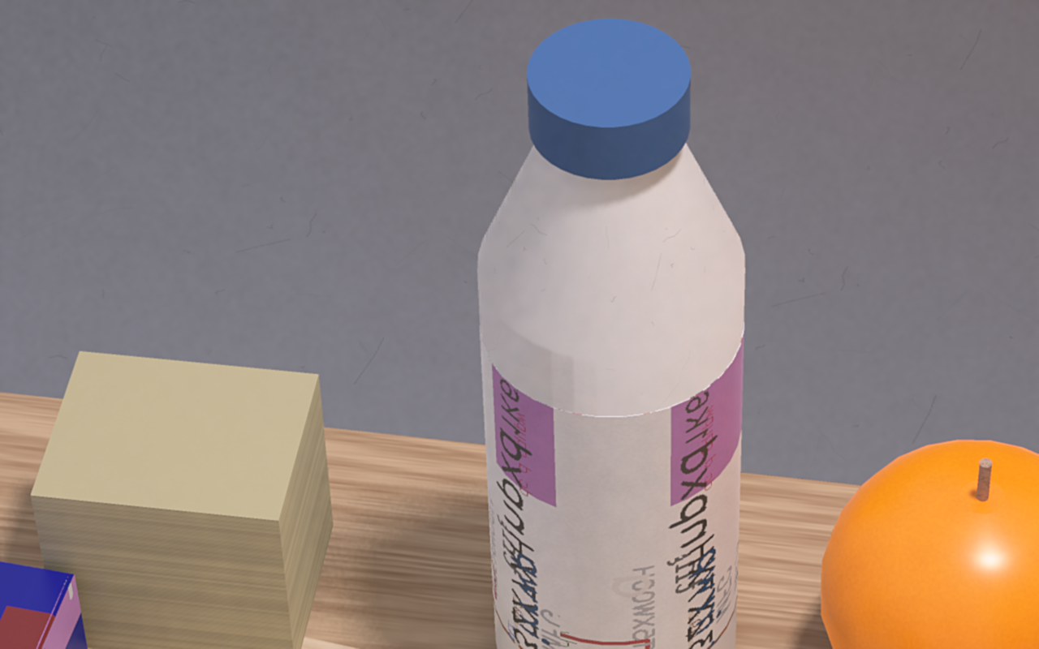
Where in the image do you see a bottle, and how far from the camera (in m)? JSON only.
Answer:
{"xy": [612, 360], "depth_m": 0.671}

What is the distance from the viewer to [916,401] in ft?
6.222

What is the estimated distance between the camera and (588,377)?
0.675m

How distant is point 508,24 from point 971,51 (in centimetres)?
27.2

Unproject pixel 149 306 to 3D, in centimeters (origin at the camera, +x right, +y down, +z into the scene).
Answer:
(-20.3, -1.0, 196.2)

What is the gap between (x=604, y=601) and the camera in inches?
28.39

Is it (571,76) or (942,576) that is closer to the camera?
(571,76)

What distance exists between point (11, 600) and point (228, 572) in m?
0.045

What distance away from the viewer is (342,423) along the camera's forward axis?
1.896 m

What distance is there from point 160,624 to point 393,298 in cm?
120.4

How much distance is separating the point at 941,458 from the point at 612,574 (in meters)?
0.072

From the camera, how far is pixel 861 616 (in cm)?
71.7

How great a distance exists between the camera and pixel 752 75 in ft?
6.830

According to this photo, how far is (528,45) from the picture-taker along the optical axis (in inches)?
82.90

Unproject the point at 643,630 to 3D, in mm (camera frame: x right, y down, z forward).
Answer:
(25, 62, 728)

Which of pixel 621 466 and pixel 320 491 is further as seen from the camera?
pixel 320 491

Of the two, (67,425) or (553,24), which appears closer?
(67,425)

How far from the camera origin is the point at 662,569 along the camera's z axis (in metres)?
0.717
